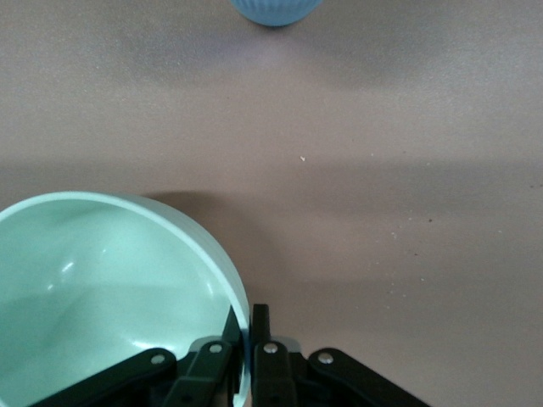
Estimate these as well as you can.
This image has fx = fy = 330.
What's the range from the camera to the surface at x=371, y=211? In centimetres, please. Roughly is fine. 19 cm
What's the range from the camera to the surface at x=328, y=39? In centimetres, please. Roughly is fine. 17 cm
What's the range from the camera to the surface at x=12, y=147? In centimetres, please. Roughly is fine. 18 cm
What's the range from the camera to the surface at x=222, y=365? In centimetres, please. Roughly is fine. 11 cm
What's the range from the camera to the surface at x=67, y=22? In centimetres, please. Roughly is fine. 16 cm
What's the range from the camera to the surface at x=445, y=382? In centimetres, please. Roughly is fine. 22 cm
